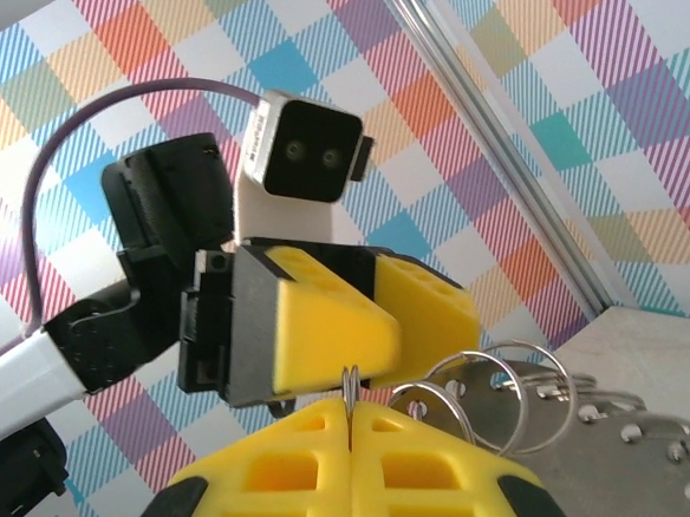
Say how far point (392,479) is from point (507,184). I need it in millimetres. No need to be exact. The distance from point (392,479) to point (507,184) is 825 millimetres.
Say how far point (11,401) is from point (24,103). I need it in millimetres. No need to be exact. The distance from point (11,401) to point (24,103) is 591 millimetres.
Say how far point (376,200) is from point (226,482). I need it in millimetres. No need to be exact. The distance from point (376,200) to point (226,482) is 749 millimetres.
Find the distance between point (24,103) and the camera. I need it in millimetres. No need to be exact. From the lens, point (24,103) is about 716 millimetres away.
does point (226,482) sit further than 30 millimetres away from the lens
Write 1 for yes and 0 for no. 1
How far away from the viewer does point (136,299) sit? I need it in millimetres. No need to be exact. From the viewpoint of this photo, point (136,299) is 273 millimetres away.
